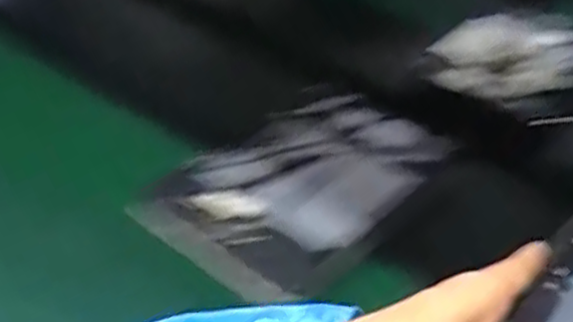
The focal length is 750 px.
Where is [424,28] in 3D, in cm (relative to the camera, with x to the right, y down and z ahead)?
(23.4, -22.5, 128.9)

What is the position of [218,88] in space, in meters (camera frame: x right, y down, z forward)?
(-0.124, -0.133, 1.392)

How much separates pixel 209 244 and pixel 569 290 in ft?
0.89

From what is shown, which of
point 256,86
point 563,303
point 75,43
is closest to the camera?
point 563,303

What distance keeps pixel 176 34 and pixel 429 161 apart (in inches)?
28.73

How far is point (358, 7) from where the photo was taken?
131.7 centimetres

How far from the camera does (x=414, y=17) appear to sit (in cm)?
130.1

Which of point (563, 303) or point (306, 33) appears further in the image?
point (306, 33)

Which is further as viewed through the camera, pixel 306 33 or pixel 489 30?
pixel 306 33

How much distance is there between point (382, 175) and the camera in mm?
648

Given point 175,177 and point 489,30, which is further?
point 489,30

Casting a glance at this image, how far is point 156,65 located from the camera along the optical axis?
133.0cm

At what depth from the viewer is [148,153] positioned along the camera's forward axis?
800 mm

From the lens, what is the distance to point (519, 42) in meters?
0.90

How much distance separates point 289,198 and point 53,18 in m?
0.72

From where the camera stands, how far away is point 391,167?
2.181ft

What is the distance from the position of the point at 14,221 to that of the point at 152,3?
55.9 cm

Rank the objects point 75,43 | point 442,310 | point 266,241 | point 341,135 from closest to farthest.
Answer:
point 442,310, point 266,241, point 341,135, point 75,43

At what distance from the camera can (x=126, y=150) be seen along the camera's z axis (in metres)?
0.78

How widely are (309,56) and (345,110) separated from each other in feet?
2.22

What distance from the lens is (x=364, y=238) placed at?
1.911ft

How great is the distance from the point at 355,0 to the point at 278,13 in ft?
0.44

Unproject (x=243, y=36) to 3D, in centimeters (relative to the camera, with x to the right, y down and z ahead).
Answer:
(-7.5, -21.7, 132.9)
